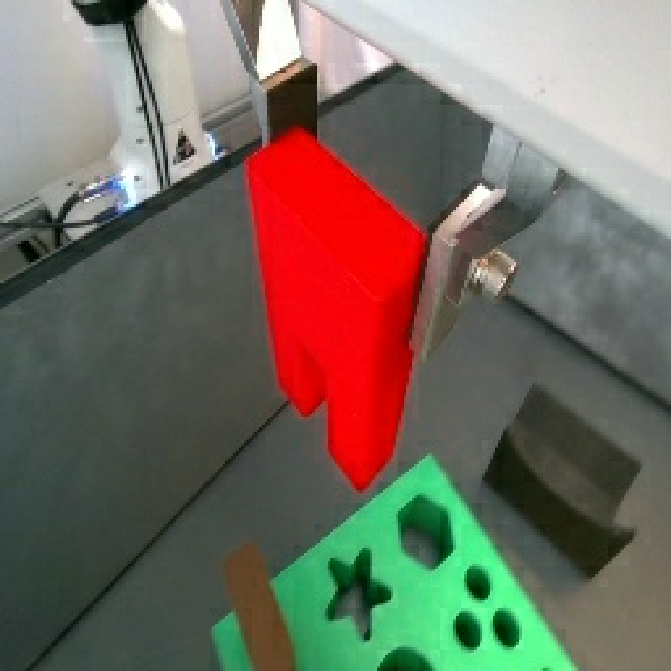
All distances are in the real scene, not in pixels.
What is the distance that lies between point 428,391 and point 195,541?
29.6 centimetres

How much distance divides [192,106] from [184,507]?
0.400 metres

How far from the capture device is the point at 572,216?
0.563 meters

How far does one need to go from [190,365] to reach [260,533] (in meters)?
0.148

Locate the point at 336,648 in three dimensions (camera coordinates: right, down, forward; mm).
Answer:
(7, 181, 316)

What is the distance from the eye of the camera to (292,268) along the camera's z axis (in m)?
0.139

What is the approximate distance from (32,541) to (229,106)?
801 mm

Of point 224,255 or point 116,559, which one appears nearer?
point 116,559

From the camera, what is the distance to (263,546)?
1.334 feet

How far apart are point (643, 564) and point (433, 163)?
1.535 feet

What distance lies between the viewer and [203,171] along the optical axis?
1.499ft

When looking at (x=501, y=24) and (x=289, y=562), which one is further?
(x=289, y=562)

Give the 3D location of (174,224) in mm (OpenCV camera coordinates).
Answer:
(-159, -89, 425)

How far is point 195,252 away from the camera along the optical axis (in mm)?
436

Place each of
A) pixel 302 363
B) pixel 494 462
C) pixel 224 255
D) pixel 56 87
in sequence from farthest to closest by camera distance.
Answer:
pixel 56 87 → pixel 224 255 → pixel 494 462 → pixel 302 363

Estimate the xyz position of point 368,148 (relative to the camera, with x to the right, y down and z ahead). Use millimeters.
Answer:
(56, -199, 569)

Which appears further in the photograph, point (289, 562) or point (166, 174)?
point (166, 174)

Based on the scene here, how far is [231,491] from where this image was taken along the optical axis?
0.435 m

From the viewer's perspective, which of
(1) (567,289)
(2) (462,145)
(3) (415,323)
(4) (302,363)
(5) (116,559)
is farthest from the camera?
(2) (462,145)

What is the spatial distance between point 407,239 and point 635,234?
0.565 metres

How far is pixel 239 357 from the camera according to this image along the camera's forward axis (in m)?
0.458

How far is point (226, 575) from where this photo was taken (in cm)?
24.6

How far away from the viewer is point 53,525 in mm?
355
